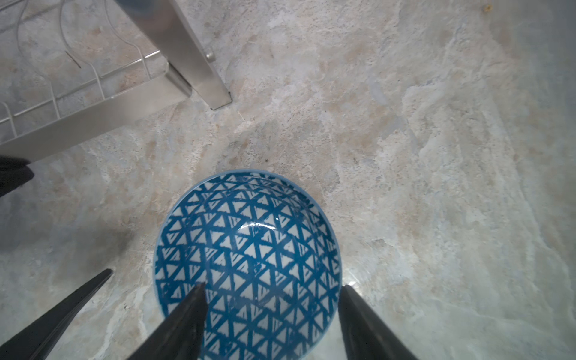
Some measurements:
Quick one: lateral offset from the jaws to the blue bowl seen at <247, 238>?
Left 2.0 centimeters

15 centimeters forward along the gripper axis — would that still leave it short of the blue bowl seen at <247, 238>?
No

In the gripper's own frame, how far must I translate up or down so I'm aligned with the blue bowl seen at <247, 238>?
Down 2.9 centimeters

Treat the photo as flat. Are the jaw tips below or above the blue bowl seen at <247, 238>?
Below

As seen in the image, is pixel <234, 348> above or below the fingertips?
Below

